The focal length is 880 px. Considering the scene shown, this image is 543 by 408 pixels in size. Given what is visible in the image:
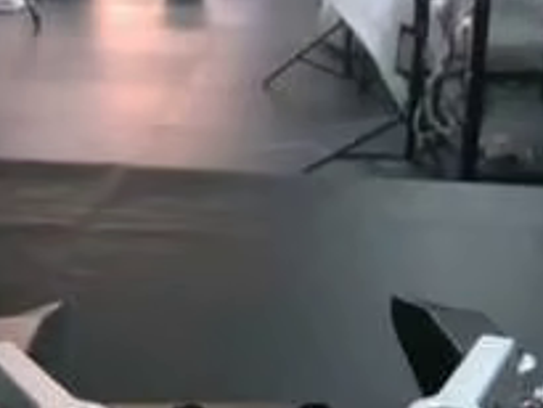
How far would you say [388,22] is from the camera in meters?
3.318

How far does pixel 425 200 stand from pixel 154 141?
2400 millimetres

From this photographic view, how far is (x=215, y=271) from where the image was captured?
1.753 feet

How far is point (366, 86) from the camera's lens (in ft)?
11.650

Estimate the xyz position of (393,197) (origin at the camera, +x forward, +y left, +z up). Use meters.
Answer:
(0.634, -0.085, 0.006)

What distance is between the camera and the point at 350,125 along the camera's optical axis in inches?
122.72

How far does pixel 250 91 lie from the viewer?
3473 millimetres

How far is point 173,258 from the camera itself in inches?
21.50

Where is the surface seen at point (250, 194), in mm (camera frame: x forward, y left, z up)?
(627, 17, 8)

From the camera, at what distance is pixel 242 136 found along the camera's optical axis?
3.001 metres

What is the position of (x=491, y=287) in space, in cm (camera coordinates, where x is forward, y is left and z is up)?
(52.5, -12.6, -4.7)

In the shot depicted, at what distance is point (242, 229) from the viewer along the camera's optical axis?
581 mm

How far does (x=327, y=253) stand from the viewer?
21.85 inches
